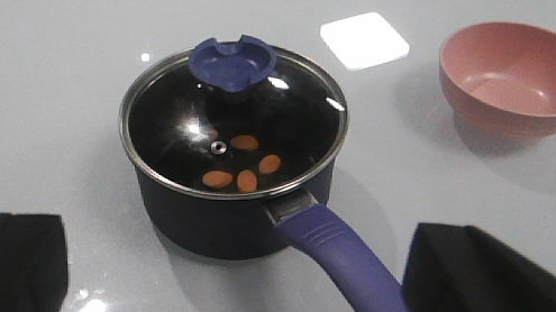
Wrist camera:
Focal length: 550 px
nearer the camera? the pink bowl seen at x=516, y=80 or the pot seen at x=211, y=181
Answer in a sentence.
Between the pot seen at x=211, y=181 and the pink bowl seen at x=516, y=80, the nearer to the camera turns out to be the pot.

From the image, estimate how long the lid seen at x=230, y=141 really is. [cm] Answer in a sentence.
The estimate for the length of the lid seen at x=230, y=141 is 17.1 cm.

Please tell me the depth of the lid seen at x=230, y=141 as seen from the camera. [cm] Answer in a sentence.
The lid seen at x=230, y=141 has a depth from the camera of 40.3 cm.

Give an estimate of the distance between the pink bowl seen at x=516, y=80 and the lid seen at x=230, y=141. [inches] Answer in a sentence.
The 3D distance between the pink bowl seen at x=516, y=80 and the lid seen at x=230, y=141 comes to 12.0 in.

